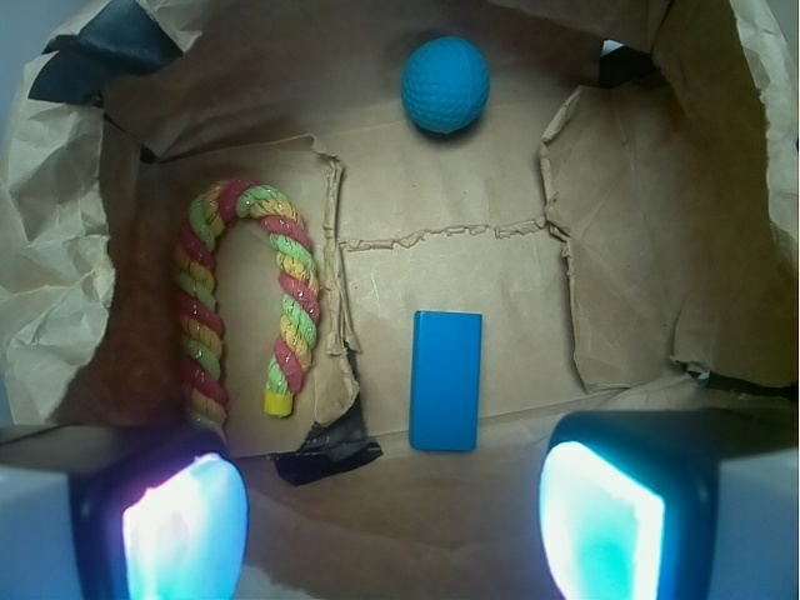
> From the camera, how far is the blue block (cm)?
17.9 cm or so.
> Give me a length estimate for the blue block. [cm]
Roughly 5.9 cm at its longest.
> Test: the blue block width greater than 7 cm? Reply YES or NO.
NO
